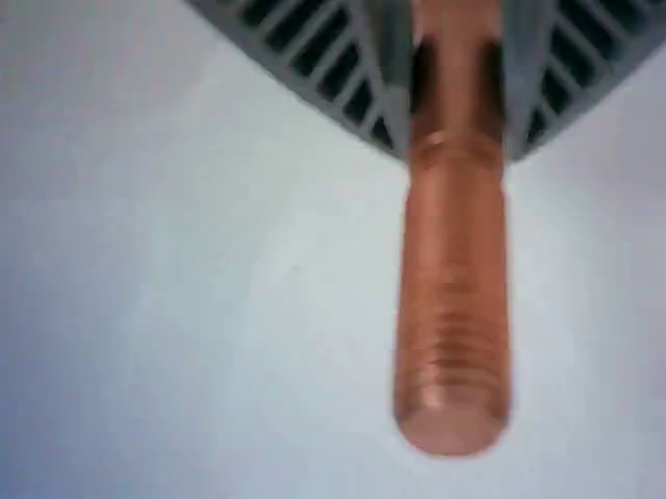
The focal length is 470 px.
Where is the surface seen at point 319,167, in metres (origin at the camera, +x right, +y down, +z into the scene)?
(-0.001, -0.023, 0.145)

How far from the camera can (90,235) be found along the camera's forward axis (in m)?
0.134

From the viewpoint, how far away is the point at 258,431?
0.192 m

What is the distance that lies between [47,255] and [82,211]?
0.017 m

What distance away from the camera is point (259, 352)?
0.566 feet

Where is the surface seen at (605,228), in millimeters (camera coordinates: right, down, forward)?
(114, -6, 192)

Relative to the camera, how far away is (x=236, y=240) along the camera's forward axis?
0.148 m

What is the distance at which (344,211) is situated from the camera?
0.508ft

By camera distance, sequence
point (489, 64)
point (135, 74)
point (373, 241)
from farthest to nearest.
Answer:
point (373, 241) > point (135, 74) > point (489, 64)

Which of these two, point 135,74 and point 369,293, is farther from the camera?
point 369,293

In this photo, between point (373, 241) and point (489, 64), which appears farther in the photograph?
point (373, 241)

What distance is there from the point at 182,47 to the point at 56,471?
15.3cm

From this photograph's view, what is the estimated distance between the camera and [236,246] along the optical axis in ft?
0.490

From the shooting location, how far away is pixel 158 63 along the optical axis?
11.9 cm

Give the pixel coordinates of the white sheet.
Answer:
(157, 312)

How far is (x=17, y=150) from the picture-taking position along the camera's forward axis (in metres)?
0.119

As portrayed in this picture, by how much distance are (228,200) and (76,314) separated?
0.058 meters
